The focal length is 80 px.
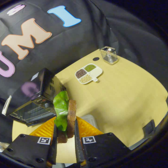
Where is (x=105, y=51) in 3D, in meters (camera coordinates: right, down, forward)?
(0.144, -0.229, 0.422)

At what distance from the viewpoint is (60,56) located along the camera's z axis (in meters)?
0.583

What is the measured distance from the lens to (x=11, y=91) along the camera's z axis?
599 millimetres

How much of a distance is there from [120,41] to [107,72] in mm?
532

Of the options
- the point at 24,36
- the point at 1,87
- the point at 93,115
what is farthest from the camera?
the point at 1,87

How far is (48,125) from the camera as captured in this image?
9.1 centimetres

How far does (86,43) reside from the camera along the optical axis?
57.7cm

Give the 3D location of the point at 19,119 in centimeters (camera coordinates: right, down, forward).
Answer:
(-34.7, 23.1, 27.1)

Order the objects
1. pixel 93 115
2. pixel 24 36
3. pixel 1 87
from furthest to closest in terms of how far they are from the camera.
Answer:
pixel 1 87 > pixel 24 36 > pixel 93 115

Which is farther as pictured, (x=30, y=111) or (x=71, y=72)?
(x=71, y=72)

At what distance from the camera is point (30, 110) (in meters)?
0.386

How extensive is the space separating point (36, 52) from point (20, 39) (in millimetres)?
206

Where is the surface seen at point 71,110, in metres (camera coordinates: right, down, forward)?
(-0.019, 0.051, 0.122)

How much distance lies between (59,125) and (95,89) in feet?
0.995

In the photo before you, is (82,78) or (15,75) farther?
(15,75)

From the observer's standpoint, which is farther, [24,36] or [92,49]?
[92,49]

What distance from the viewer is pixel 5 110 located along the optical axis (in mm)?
337

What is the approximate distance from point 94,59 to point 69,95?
356 mm

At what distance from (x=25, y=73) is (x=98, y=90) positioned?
662mm

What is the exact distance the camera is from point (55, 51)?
539 mm

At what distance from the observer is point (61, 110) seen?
120mm

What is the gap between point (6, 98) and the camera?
59.3cm

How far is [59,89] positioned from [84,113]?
172 millimetres
